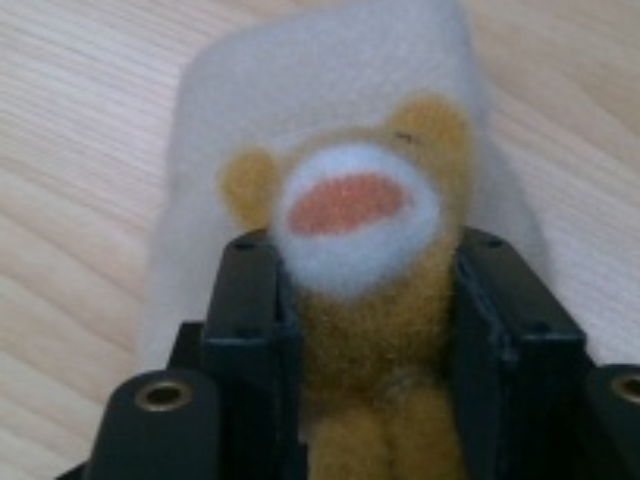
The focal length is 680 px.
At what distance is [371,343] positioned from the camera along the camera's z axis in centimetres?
9.1

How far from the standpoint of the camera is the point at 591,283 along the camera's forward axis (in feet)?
0.579

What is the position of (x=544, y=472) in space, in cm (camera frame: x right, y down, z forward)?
(2.5, 2.6, 7.6)

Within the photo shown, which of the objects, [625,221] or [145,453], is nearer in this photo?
[145,453]

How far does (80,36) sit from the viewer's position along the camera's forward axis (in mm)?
198

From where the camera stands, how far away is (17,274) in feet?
0.560

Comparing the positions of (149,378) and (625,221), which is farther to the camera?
(625,221)

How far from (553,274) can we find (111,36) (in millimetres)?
142

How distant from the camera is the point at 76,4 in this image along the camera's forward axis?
0.663 ft

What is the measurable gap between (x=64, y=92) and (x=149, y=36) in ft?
0.098

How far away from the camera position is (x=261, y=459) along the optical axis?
0.246ft

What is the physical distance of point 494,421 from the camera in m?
0.076

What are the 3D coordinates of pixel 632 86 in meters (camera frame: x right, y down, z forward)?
(0.091, -0.045, 0.200)

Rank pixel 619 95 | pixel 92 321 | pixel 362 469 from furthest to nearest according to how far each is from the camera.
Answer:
1. pixel 619 95
2. pixel 92 321
3. pixel 362 469

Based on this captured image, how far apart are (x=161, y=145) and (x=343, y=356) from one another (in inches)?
4.47

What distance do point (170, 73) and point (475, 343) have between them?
14.2 cm

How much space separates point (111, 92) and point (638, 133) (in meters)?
0.150

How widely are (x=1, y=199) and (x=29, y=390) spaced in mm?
52

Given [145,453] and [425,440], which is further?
[425,440]

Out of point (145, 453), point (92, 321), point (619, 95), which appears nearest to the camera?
point (145, 453)

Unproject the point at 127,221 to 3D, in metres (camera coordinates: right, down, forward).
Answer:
(-0.051, -0.005, 0.177)

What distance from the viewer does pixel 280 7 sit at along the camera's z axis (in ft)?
0.672

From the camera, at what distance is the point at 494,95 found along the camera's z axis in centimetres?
19.6
